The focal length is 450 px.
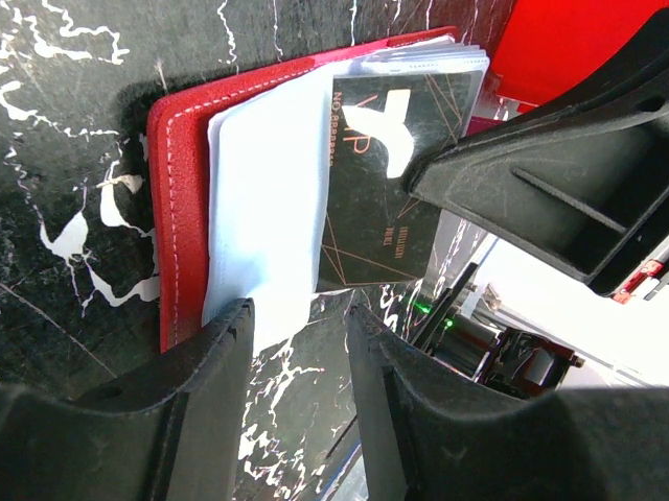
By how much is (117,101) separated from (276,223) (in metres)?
0.066

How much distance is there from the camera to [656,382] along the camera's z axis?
2.501 feet

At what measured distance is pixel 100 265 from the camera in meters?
0.097

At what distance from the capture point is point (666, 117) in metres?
0.158

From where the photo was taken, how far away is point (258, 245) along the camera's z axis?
138 millimetres

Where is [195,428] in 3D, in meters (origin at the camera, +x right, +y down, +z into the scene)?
(-0.023, 0.030, 0.074)

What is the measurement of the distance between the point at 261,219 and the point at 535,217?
0.109m

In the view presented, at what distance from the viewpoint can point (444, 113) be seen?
16.4 cm

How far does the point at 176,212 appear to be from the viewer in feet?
0.334

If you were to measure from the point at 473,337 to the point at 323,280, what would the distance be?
1.254 ft

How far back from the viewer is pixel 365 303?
0.278 meters

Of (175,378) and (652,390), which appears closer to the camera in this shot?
(652,390)

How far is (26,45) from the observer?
66mm

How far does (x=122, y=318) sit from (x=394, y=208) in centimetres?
10.5

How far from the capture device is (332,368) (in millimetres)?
283

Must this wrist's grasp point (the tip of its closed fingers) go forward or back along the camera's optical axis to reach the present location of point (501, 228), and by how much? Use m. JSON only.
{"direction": "forward", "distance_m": 0.028}

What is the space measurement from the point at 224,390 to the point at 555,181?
14.1 centimetres

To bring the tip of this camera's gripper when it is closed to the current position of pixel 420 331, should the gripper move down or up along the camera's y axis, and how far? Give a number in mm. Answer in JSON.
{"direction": "down", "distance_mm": 72}

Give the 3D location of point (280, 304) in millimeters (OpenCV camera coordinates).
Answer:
(-20, 20, 167)

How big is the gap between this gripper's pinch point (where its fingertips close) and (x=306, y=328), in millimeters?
69

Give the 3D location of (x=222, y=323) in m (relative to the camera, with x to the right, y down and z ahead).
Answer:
(-0.030, 0.019, 0.117)

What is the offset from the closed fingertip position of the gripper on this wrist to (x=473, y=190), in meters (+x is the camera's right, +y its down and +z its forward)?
(0.063, -0.041, 0.022)

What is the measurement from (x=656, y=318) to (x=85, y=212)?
2.734 feet

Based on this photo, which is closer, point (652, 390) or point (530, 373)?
point (652, 390)

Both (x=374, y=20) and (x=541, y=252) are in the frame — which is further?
(x=541, y=252)

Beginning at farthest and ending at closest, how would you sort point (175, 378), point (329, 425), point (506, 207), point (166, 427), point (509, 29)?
1. point (329, 425)
2. point (509, 29)
3. point (506, 207)
4. point (175, 378)
5. point (166, 427)

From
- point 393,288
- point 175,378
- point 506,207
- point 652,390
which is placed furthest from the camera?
point 393,288
